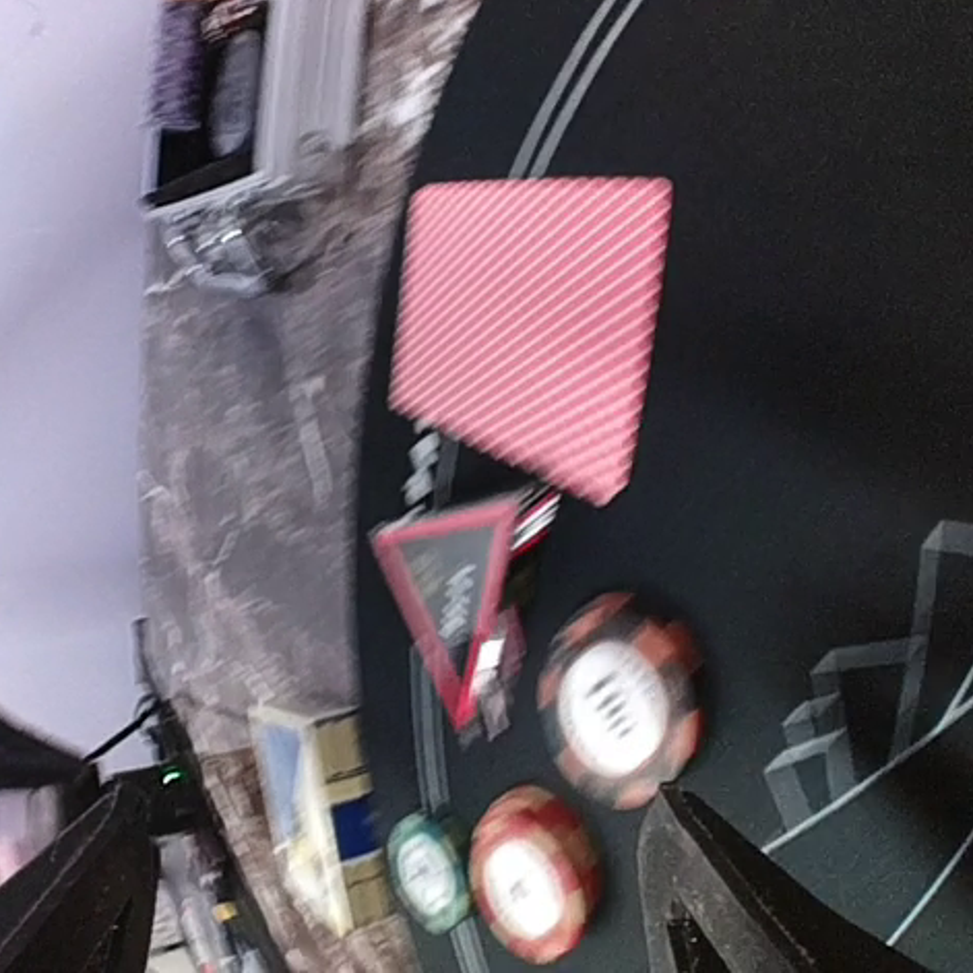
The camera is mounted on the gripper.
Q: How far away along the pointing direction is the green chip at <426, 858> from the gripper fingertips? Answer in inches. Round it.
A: 3 in
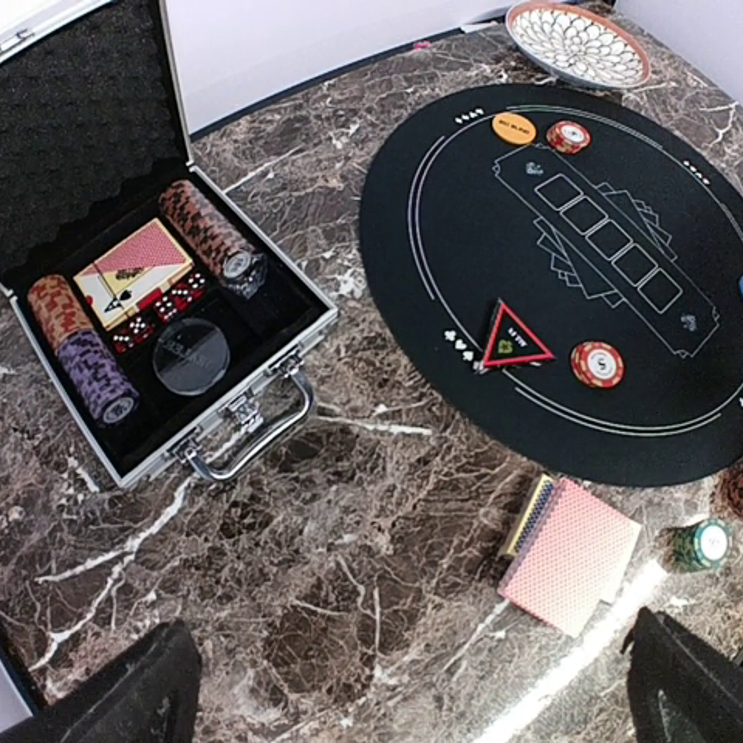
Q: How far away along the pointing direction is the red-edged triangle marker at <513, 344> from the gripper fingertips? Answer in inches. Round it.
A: 13 in
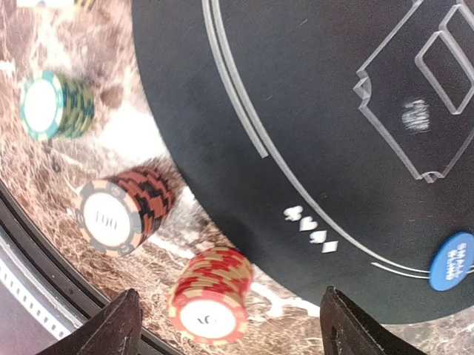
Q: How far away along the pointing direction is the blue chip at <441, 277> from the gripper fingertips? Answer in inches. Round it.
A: 1 in
